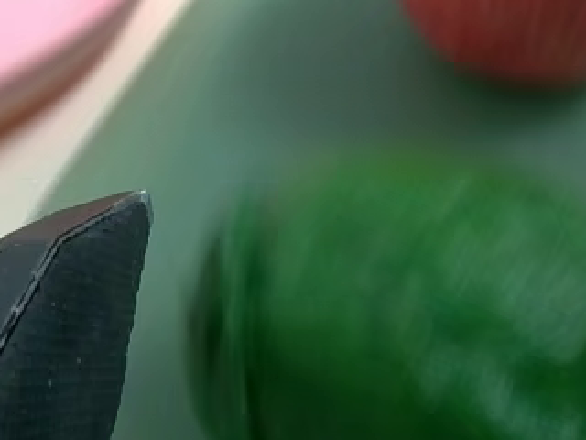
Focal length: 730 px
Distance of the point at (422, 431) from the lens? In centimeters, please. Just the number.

7.8

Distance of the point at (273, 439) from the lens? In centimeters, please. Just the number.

8.7

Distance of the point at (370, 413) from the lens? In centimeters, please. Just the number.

7.9

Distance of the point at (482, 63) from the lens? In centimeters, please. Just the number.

15.8

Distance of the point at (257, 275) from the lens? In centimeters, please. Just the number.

8.8

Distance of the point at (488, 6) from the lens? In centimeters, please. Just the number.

14.2

